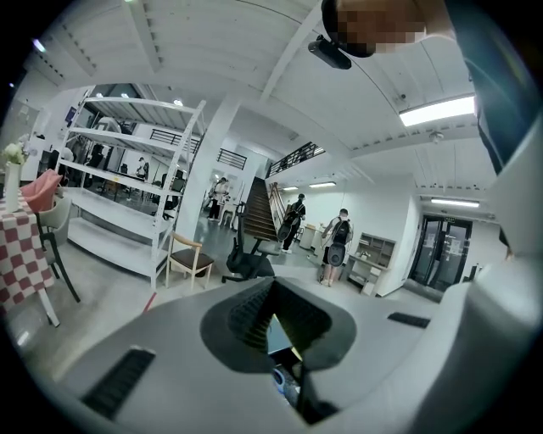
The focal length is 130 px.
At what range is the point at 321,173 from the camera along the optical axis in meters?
3.675

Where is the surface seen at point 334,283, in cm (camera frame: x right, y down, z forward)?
(137.3, 148.6, 245.1)

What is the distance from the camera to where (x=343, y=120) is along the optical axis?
5.211 feet

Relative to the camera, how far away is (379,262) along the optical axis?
7.150ft

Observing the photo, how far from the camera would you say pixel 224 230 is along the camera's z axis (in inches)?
132.45

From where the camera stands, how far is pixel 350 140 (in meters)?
1.947

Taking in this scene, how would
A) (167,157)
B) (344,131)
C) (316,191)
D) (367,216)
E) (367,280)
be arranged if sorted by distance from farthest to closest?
(316,191), (367,216), (367,280), (344,131), (167,157)

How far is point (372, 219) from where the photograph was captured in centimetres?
261.0

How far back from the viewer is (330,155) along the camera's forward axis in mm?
2729

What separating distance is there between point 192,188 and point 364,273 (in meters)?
3.643

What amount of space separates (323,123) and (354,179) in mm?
2223

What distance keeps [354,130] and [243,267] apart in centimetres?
263.1

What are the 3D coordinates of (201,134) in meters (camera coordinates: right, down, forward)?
(-0.916, -1.065, 1.369)

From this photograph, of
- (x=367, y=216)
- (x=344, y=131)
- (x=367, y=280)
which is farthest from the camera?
(x=367, y=216)

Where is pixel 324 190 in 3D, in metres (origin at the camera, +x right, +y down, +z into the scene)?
(1.860, -0.919, 4.299)

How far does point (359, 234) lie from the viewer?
9.323ft

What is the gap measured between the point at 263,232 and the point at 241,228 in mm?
2725

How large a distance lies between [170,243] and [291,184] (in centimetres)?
454.2

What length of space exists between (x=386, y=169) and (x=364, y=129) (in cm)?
137.3

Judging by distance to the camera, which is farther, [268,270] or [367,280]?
[367,280]

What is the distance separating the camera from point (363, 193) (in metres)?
2.983

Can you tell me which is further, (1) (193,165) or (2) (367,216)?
(2) (367,216)

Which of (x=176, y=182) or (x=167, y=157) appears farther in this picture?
(x=176, y=182)
